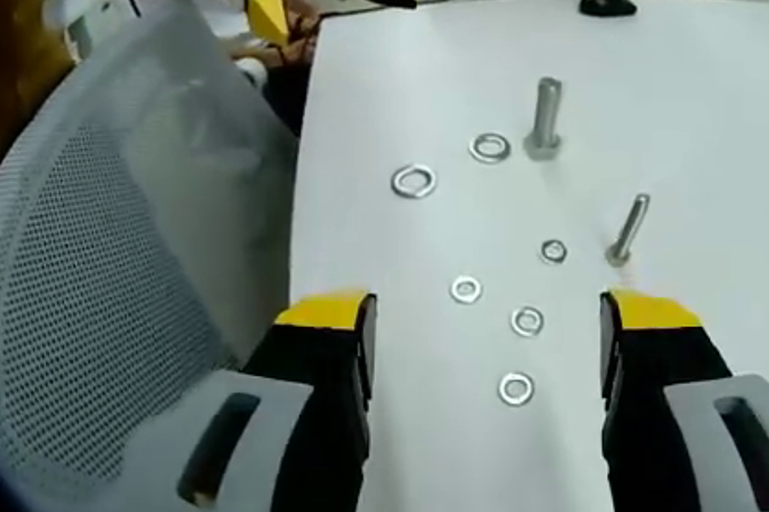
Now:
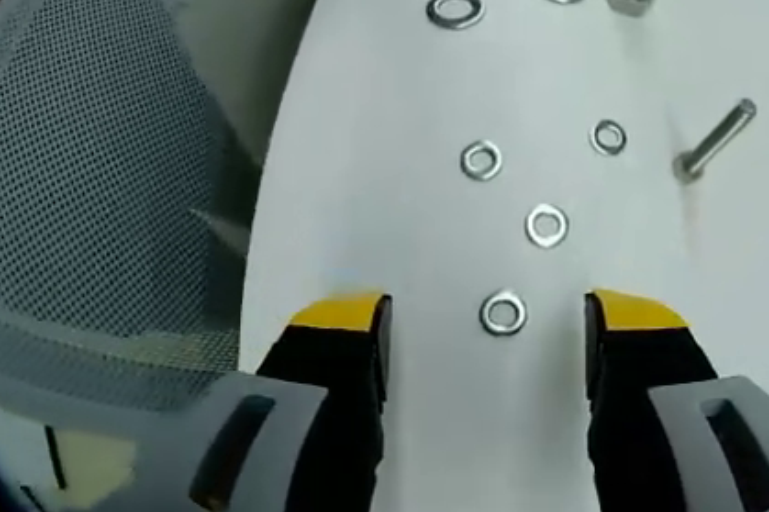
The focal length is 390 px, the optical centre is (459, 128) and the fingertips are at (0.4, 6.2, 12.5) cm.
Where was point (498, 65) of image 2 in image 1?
[457, 218]
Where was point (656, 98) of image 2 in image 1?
[581, 214]
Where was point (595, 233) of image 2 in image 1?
[563, 319]
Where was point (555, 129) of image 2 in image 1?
[512, 254]
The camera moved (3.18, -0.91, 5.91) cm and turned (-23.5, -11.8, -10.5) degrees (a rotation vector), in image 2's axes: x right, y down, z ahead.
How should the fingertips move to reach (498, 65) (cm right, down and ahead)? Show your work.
Match in image 1: (457, 218)
Lens distortion: small
Corrected for the turn = (457, 218) rotated by (23.5, 11.8, 10.5) degrees = (537, 62)
Disparity in x = 537 - 498 = 39 px
Pixels from centre = 537 - 459 = 78 px
Depth = (focal length · move right - pixels from centre · move ahead) / disparity = (390 · 3.18 - 78 · 5.91) / 39 = (1240.2 - 460.98) / 39 = 779.22 / 39 = 20.0 cm
Right of the camera = (x - centre x) · depth / focal length = (498 - 459) · 20.0 / 390 = 2.0 cm
Down from the camera = (y - centre y) · depth / focal length = (65 - 128) · 20.0 / 390 = -3.2 cm
Offset = (right, down, depth) - fingertips = (2.0, -3.2, 20.0) - (0.4, 6.2, 12.5) = (1.6, -9.4, 7.5) cm
Between the fingers? no
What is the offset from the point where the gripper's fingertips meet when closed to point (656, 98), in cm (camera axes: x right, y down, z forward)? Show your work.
Match in image 1: (581, 214)
Lens distortion: too large to triangulate
Depth ≈ 19.0 cm
Right of the camera ≈ 10.5 cm
Down from the camera ≈ -1.6 cm
Offset = (right, down, depth) - fingertips = (10.5, -1.6, 19.0) - (0.4, 6.2, 12.5) = (10.1, -7.8, 6.5) cm
Between the fingers? no
